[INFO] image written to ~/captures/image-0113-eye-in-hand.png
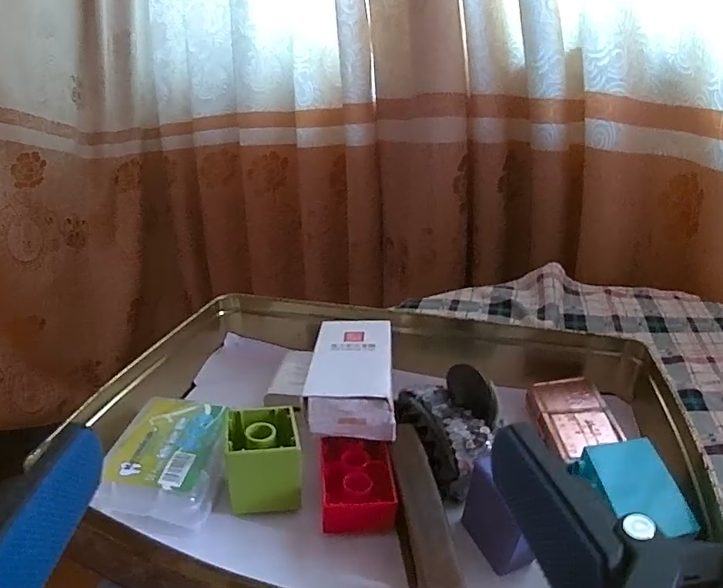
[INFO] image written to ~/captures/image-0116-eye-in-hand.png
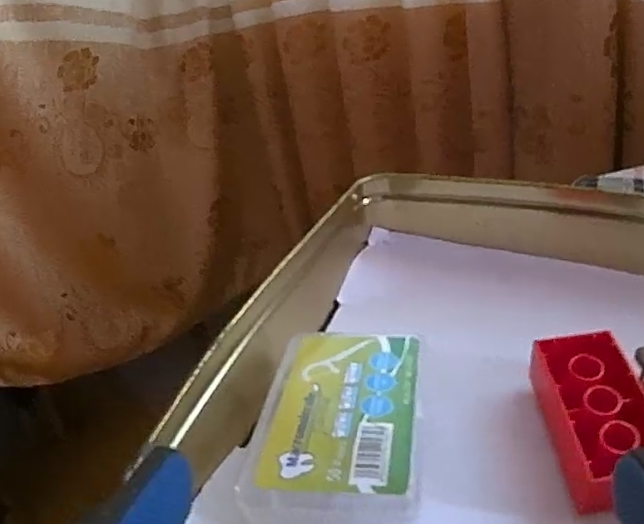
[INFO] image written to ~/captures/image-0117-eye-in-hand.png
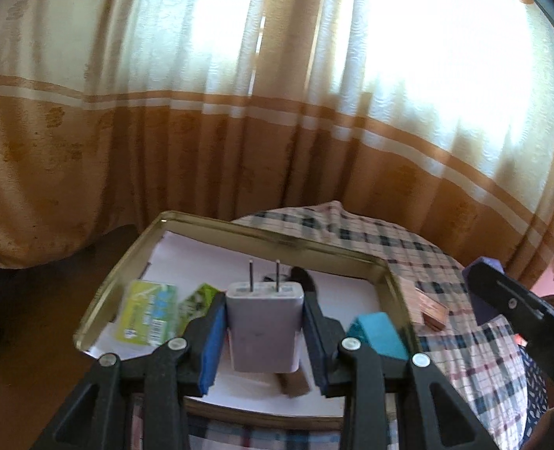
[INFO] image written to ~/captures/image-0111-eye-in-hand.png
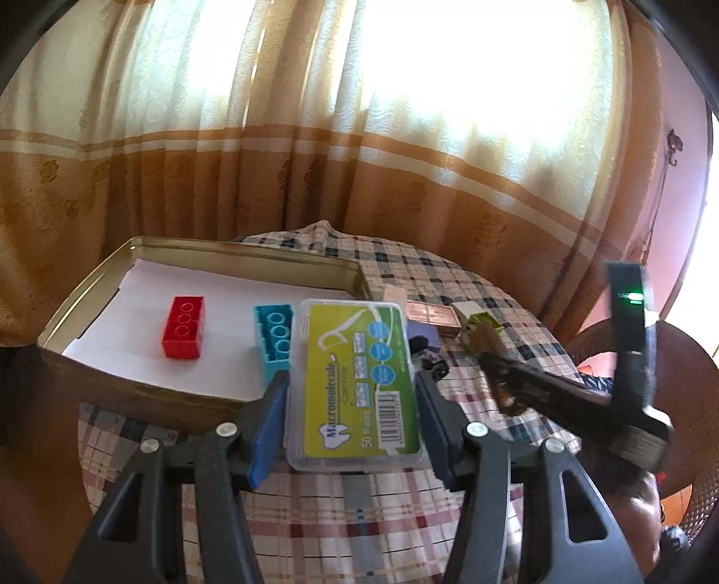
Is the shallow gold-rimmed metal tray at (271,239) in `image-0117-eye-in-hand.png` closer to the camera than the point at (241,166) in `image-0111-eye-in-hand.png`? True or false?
true
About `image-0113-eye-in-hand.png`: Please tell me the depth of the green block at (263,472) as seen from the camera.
183 mm
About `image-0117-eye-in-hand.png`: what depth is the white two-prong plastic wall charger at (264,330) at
106 mm
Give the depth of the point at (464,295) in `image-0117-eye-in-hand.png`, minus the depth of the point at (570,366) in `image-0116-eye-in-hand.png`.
161 mm
